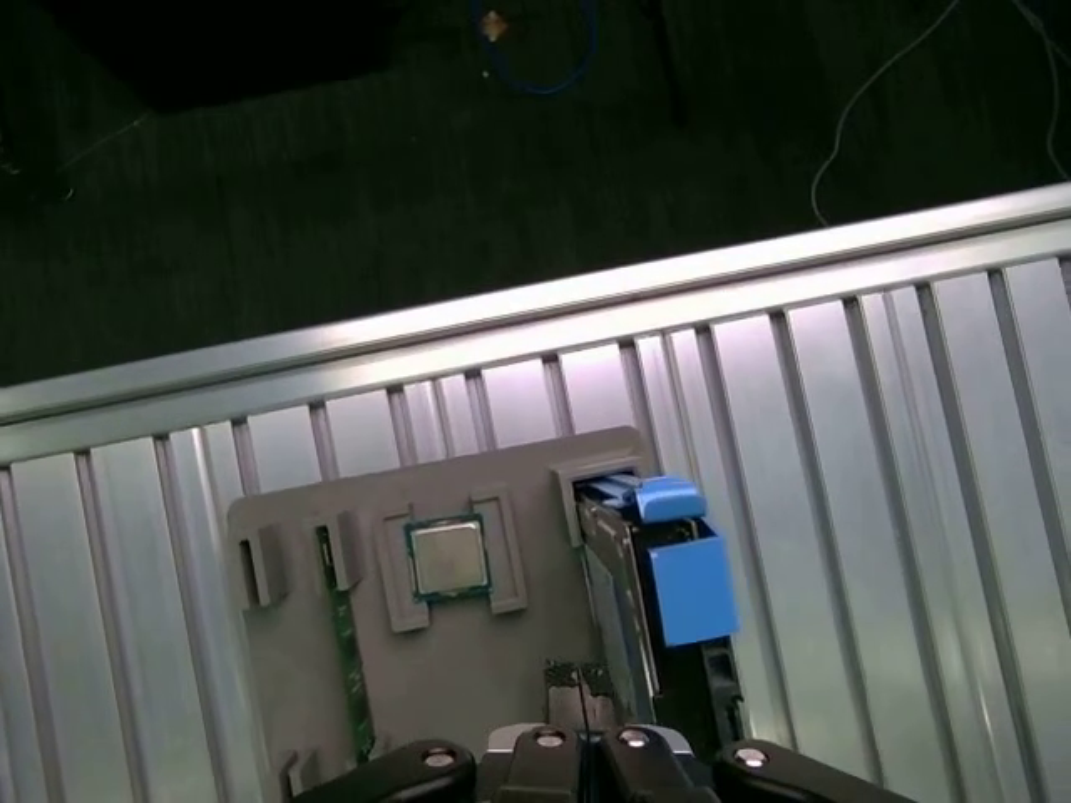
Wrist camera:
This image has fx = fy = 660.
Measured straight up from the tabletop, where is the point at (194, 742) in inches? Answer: Its height is 0.0 inches.
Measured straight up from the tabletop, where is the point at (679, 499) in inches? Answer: It's 6.3 inches up.
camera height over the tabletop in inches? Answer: The camera is at 13.0 inches.
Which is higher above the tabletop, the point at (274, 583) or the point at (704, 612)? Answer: The point at (704, 612) is higher.
